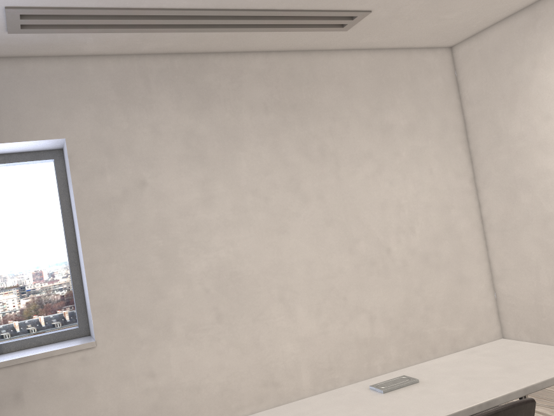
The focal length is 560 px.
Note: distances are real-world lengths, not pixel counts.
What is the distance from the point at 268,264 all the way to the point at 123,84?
1743mm

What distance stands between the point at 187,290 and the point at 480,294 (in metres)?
2.78

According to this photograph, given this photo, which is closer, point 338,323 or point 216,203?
point 216,203

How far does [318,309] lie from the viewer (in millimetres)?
4579

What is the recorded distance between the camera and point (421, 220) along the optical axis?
5069 millimetres

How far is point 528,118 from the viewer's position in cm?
470

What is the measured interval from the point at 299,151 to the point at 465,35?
6.33 ft

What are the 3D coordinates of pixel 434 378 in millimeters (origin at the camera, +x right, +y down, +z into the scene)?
(632, 684, 2272)

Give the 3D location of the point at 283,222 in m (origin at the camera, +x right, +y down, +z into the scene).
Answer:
(0.05, 0.12, 4.53)

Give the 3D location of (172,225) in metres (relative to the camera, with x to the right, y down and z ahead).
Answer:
(-0.78, 0.13, 4.18)

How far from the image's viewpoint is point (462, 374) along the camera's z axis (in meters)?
2.25

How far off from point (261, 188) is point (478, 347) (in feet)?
7.51

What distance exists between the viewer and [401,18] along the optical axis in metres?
4.35

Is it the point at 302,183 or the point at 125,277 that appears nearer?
the point at 125,277

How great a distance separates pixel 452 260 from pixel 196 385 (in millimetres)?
2556

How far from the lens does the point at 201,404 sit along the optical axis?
13.5ft

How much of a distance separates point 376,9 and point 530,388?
295 cm

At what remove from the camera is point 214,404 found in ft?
13.7

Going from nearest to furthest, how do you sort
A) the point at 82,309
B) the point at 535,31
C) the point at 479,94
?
the point at 82,309 → the point at 535,31 → the point at 479,94

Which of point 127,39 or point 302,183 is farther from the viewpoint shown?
point 302,183

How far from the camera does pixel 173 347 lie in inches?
161

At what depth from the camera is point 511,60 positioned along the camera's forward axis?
4790 millimetres

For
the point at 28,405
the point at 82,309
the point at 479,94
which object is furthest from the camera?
the point at 479,94
